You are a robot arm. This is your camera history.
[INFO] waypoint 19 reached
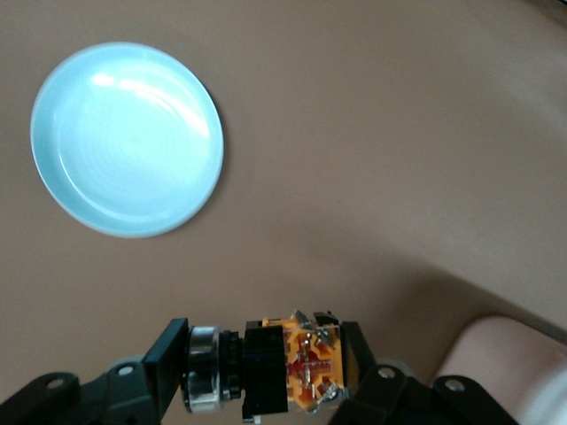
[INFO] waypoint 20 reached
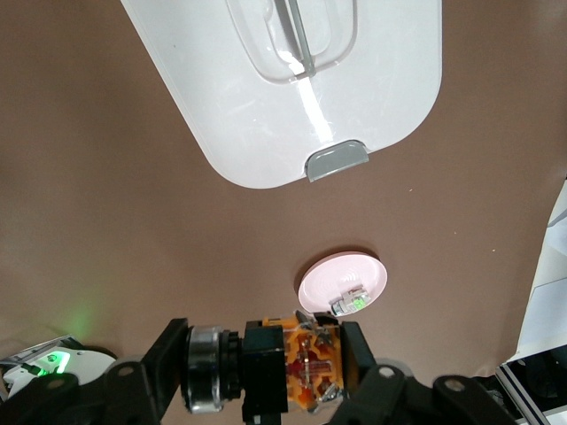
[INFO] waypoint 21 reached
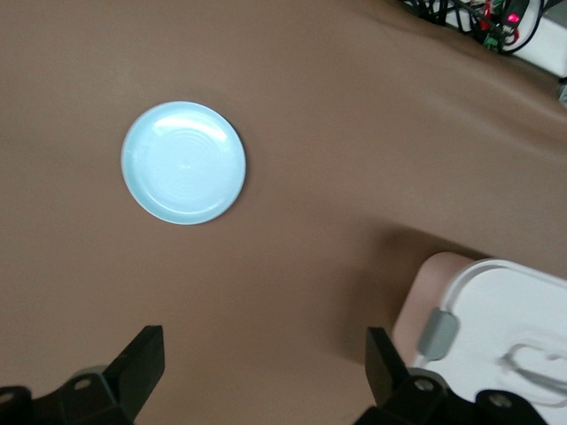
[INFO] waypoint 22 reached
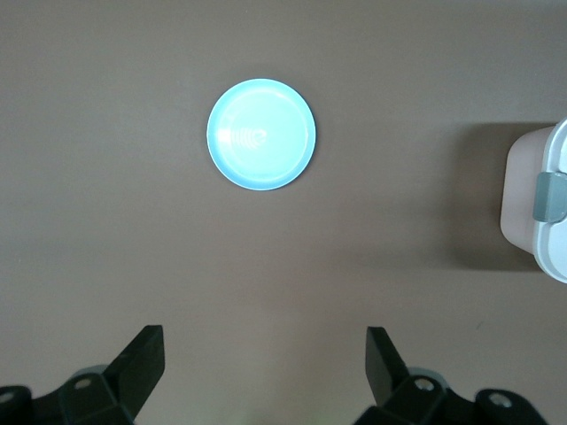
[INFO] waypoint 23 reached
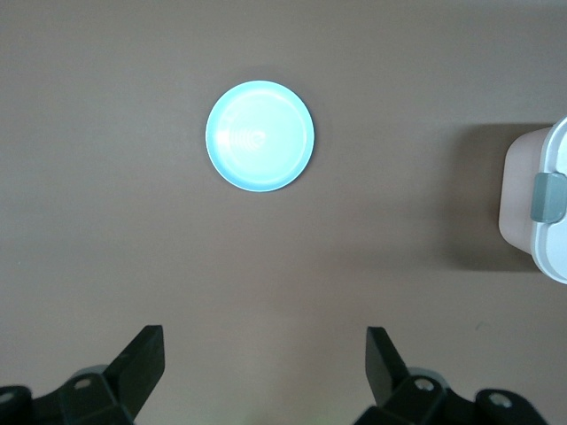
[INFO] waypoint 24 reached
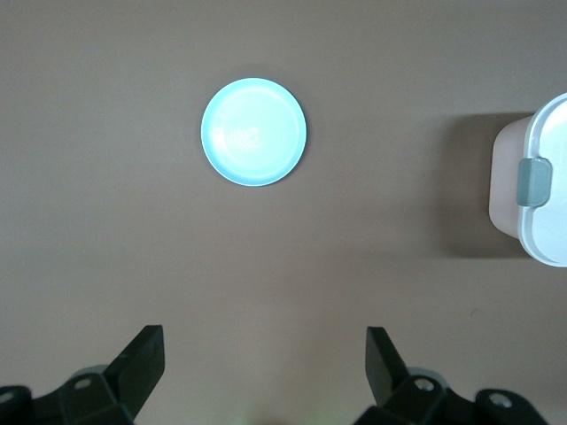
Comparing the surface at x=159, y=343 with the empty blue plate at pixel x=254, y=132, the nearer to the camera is the surface at x=159, y=343.
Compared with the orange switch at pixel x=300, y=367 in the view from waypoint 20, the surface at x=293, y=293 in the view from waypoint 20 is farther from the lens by 55.9 cm.
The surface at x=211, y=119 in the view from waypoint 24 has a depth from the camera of 60.3 cm.
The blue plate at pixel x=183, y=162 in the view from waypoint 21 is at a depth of 53.0 cm.
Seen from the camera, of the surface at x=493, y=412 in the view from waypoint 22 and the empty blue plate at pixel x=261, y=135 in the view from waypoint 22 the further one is the empty blue plate at pixel x=261, y=135 in the view from waypoint 22.
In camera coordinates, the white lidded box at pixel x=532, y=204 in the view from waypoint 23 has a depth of 45.5 cm.
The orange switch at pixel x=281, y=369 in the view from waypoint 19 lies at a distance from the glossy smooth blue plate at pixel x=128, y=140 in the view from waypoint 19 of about 29.5 cm.
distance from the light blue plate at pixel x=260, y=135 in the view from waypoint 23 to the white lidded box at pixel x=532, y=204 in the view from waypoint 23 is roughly 41.6 cm
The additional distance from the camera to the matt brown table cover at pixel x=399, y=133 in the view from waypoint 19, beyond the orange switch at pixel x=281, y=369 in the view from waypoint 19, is 23.1 cm.
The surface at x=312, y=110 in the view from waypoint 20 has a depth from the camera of 31.5 cm.
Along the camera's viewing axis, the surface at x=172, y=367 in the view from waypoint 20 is 13.2 cm out.
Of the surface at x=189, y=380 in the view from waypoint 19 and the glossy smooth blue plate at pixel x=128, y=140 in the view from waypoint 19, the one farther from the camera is the glossy smooth blue plate at pixel x=128, y=140 in the view from waypoint 19.
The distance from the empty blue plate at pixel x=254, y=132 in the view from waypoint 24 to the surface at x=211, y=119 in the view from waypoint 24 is 7.9 cm.
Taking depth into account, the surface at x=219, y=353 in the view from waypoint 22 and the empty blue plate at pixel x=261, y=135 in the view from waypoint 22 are 42.2 cm apart.
